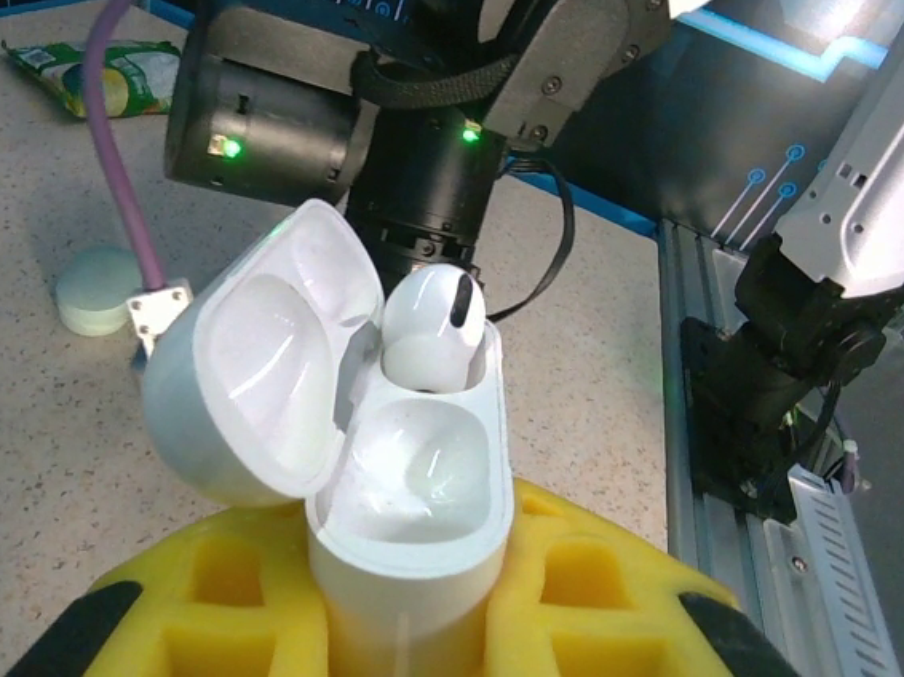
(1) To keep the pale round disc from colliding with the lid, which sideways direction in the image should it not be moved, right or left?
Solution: right
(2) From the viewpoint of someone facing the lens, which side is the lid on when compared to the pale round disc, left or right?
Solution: left
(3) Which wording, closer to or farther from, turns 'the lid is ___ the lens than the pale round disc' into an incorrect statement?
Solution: farther from
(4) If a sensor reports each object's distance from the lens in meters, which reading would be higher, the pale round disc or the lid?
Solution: the pale round disc
